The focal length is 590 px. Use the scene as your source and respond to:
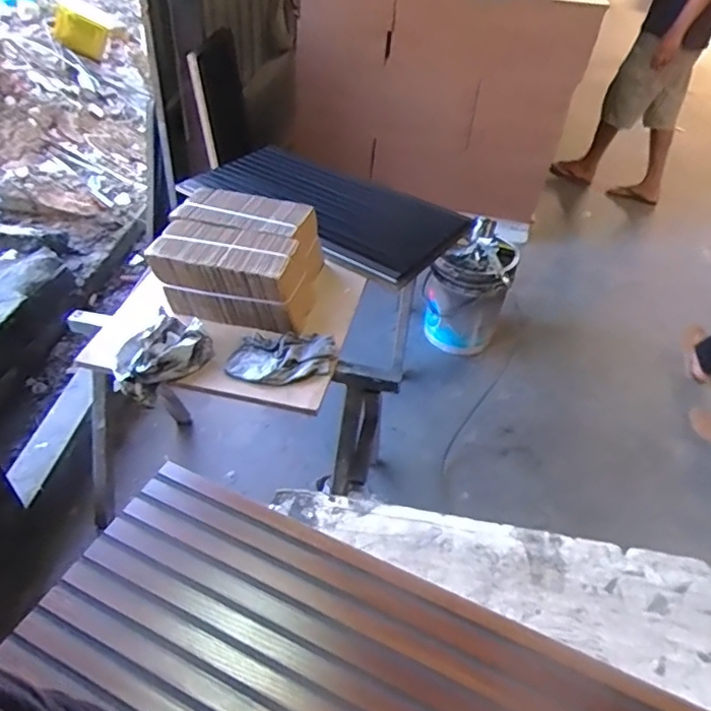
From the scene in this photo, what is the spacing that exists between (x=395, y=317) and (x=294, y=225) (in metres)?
0.698

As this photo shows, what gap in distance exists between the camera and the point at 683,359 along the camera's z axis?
2191mm

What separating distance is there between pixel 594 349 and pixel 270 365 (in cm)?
142.7

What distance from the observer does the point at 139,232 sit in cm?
275.5

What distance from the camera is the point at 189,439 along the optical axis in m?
1.813

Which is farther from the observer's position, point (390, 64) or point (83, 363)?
point (390, 64)

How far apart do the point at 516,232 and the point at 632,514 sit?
4.602ft

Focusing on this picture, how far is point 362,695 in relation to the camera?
590 millimetres

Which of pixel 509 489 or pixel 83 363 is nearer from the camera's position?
pixel 83 363

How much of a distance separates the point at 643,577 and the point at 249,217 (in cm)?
110.2

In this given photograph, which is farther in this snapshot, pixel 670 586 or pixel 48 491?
pixel 48 491

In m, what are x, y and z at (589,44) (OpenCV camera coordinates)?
(0.926, -1.231, 2.315)

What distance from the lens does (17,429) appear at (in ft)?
6.576

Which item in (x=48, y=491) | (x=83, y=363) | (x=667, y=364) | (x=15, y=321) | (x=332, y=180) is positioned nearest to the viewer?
(x=83, y=363)

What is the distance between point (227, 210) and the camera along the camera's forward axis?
141.3cm

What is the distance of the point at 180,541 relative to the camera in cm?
67.6

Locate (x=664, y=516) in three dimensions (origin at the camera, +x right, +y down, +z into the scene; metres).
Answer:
(0.949, 0.494, 1.798)

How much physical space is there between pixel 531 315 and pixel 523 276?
0.291 m

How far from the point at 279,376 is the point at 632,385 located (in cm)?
142.2

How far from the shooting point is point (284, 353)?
4.131ft

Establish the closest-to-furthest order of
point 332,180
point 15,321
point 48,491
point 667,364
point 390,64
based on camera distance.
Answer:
1. point 48,491
2. point 332,180
3. point 15,321
4. point 667,364
5. point 390,64

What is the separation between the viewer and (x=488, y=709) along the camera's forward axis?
0.580 meters

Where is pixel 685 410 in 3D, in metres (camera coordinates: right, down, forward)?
(1.134, 0.190, 2.015)
